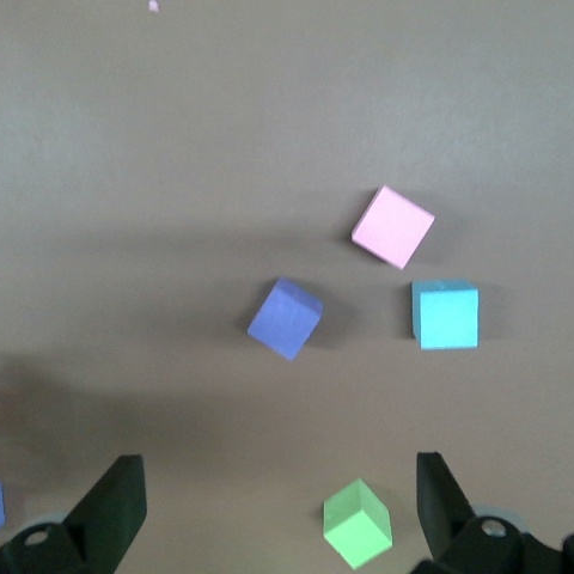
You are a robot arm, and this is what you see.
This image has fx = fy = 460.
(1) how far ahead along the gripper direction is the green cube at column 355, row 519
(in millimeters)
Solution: 348 millimeters
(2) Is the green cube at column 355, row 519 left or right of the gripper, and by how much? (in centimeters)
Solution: 6.5 centimeters right
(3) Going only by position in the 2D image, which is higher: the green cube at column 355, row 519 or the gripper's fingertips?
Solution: the gripper's fingertips
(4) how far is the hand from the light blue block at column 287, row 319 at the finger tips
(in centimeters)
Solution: 32.7 centimeters
